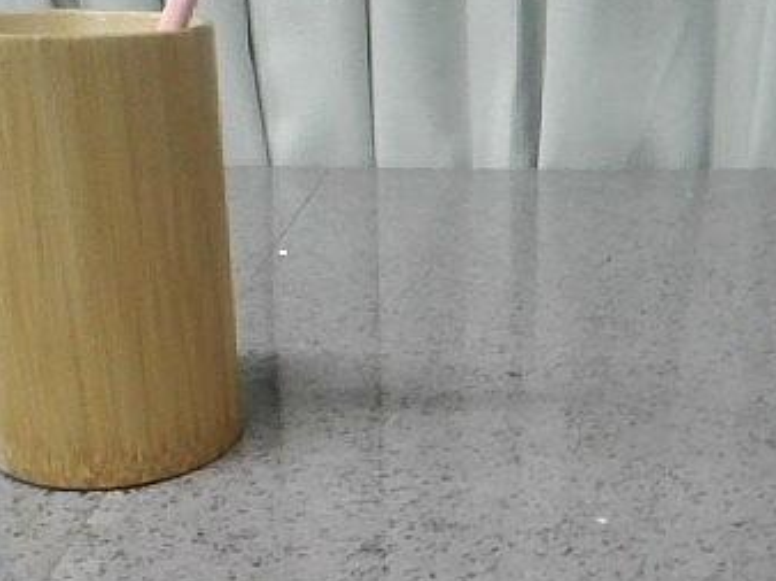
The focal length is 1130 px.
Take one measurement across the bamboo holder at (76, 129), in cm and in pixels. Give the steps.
Physical size ≈ 15.2 cm
Edges: (64, 10), (101, 488)
Apparent size = √((101 − 64)² + (488 − 10)²) = 479 px
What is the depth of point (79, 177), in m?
0.30
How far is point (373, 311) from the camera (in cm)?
49.8
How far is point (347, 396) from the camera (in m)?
0.41
